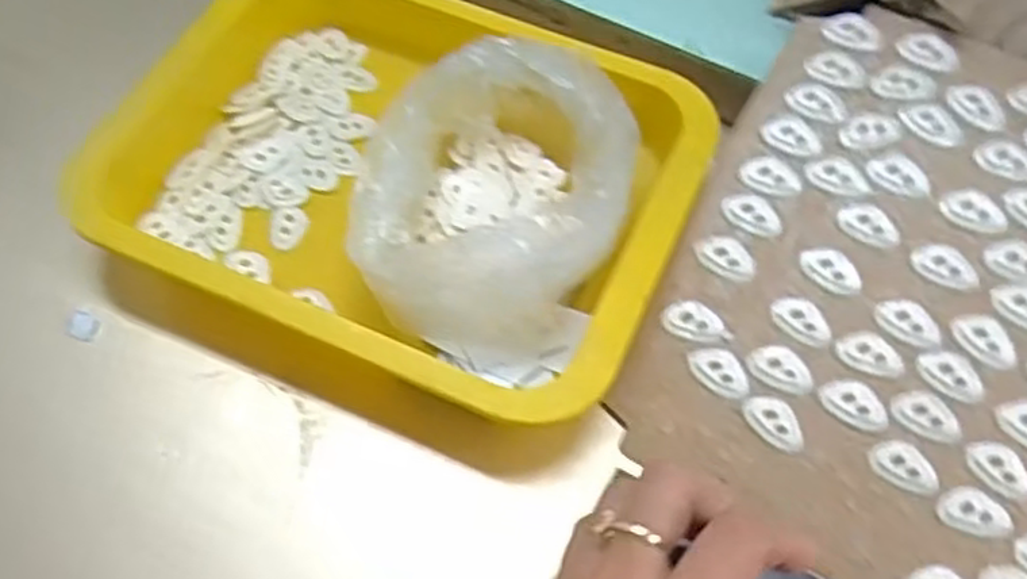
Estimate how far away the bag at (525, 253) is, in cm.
40.5
